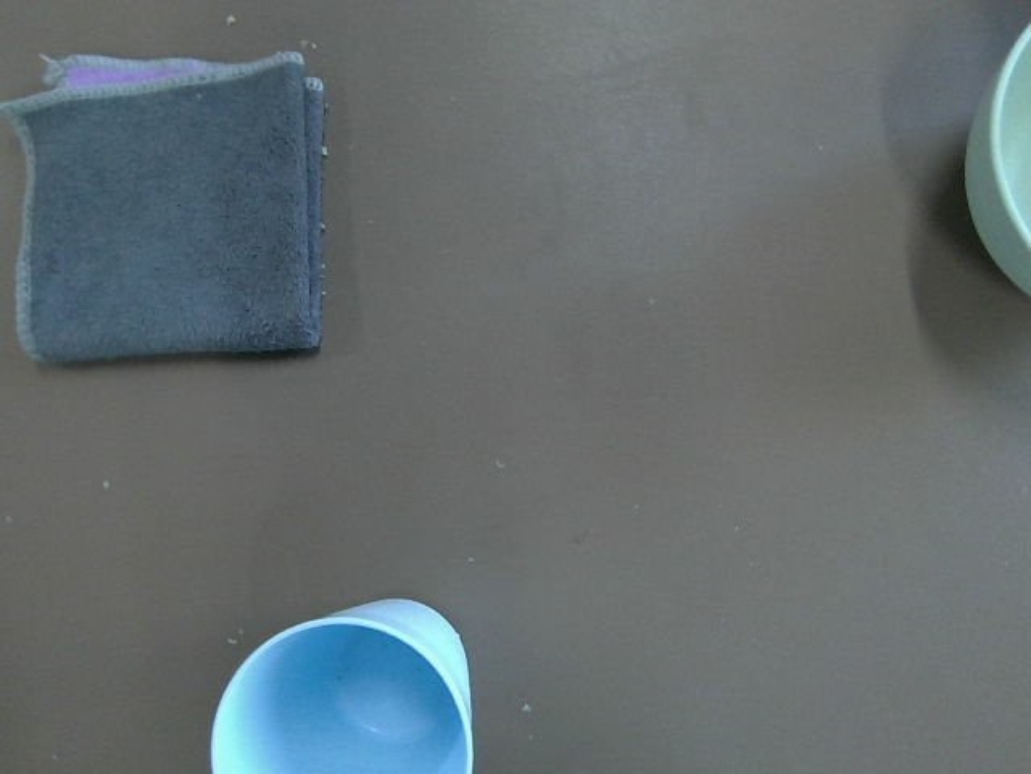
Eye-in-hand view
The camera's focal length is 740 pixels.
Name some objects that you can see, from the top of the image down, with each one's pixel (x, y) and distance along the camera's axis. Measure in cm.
gray folded cloth: [171, 205]; 31.2 cm
light blue cup: [376, 687]; 29.8 cm

